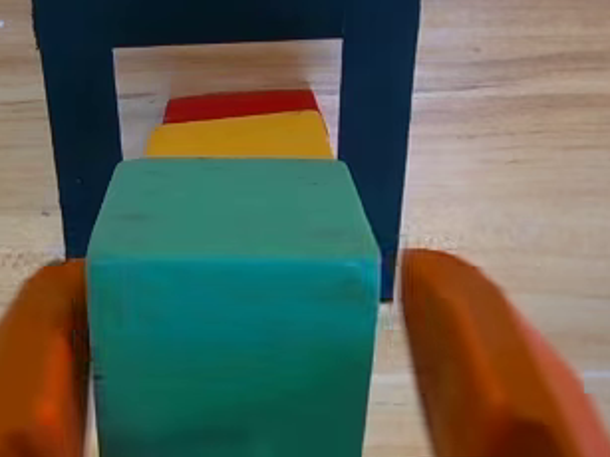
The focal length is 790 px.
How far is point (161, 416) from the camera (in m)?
0.119
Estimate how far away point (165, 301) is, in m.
0.110
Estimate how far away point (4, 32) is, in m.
0.212
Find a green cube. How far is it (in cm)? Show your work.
Location: (231, 265)
Edges: (90, 320), (376, 320)
Span in pixels = 376 - 90 = 286 px
True span ≈ 4.1 cm
Distance = focal length * true span / span in pixels = 790 * 4.1 / 286 = 11.3 cm
